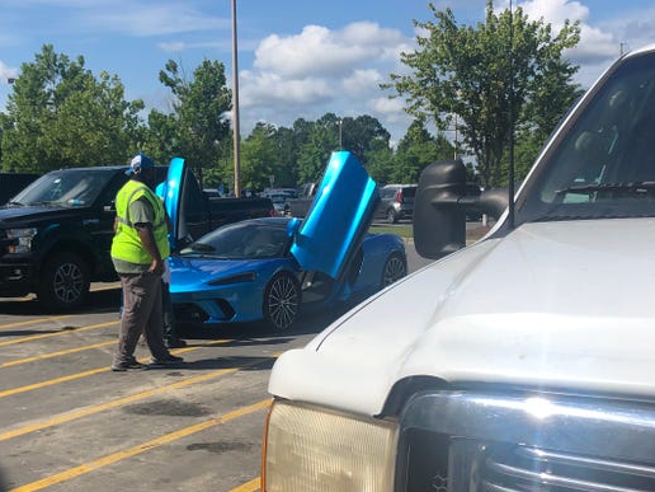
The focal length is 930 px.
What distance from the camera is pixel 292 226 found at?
1054 centimetres

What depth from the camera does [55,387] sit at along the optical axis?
7612mm

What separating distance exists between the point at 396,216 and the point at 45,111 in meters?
18.4

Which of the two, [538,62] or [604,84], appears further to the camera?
[538,62]

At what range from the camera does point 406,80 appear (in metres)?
32.0

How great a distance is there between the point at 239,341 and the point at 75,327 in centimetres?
229

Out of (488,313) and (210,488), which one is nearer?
(488,313)

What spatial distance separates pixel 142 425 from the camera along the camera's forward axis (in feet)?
20.9

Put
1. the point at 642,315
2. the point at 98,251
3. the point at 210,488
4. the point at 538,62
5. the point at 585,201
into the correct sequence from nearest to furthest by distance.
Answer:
the point at 642,315 < the point at 585,201 < the point at 210,488 < the point at 98,251 < the point at 538,62

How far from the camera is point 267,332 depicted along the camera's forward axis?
10.4m

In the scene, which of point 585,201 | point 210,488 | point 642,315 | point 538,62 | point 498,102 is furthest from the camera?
point 538,62

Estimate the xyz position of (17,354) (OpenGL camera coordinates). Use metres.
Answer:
(-3.15, -1.09, -9.13)

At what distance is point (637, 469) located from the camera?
141 centimetres

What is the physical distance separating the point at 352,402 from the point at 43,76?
6459 cm

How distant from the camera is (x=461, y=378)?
1.58 m

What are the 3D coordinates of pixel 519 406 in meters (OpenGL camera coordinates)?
(0.30, -0.26, -1.50)

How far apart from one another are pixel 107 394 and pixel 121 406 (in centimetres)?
43

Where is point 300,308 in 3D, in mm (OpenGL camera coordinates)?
(-311, -703, -10468)

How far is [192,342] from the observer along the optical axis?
390 inches

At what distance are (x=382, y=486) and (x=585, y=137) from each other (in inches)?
78.7

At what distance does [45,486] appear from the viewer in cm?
505

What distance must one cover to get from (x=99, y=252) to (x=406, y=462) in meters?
11.5

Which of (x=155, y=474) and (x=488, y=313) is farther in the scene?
(x=155, y=474)
